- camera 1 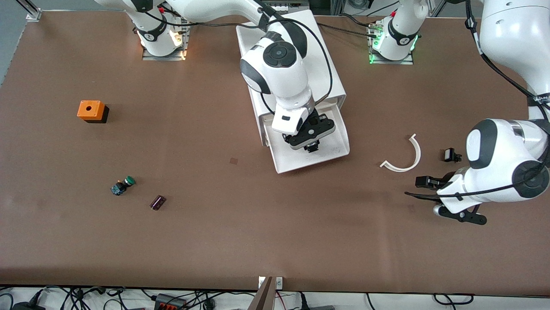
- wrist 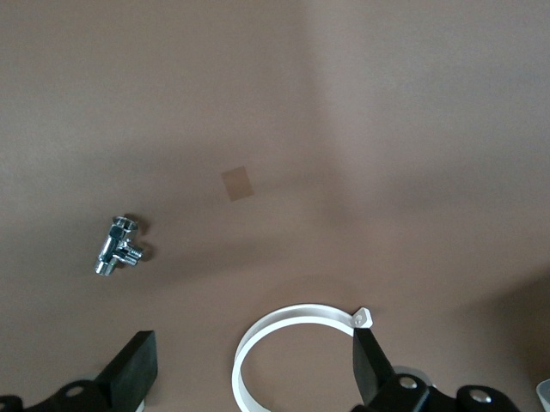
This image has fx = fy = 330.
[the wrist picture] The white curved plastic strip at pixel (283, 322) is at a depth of 34.0 cm.
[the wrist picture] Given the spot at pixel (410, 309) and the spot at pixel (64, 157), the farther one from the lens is the spot at pixel (410, 309).
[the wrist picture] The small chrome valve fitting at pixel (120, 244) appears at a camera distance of 31.8 cm.
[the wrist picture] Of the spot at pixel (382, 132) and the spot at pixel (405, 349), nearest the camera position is the spot at pixel (382, 132).
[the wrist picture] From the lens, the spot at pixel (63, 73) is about 28.9 cm away.
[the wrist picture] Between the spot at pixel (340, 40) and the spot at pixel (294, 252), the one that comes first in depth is the spot at pixel (340, 40).
